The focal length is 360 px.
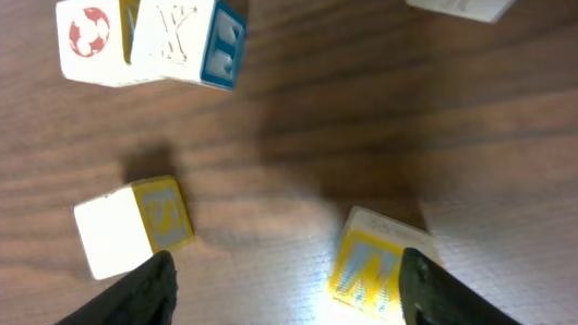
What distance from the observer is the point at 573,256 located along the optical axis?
0.12 meters

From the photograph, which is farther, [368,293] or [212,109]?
[212,109]

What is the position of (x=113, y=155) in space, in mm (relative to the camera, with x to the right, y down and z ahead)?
(-85, -3, 169)

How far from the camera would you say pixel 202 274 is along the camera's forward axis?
161 millimetres

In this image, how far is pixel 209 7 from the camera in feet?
0.39

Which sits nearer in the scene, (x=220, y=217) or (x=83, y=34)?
(x=83, y=34)

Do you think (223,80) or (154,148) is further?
(154,148)

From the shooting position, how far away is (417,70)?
13.1 cm

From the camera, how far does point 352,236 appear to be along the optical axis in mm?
112

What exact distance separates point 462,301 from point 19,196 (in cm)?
21.4

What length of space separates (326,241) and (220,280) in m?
0.05

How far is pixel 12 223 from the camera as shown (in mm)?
189

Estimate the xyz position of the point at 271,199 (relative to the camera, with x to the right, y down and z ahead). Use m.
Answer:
(-0.008, 0.015, 0.150)

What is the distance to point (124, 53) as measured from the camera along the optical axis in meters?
0.13

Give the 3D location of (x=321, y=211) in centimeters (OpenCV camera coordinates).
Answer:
(1.3, 2.0, 14.4)

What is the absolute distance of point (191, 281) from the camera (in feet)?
0.53

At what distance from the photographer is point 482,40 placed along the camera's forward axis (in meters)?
0.12

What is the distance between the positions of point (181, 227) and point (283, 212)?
4.5 centimetres

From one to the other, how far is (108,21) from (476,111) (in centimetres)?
13.8

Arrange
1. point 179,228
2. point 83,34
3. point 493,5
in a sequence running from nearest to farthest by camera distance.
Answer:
point 493,5 < point 83,34 < point 179,228

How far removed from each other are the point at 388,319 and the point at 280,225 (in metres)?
0.06

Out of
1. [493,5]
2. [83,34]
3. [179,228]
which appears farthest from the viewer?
[179,228]

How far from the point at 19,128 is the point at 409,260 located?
0.20m
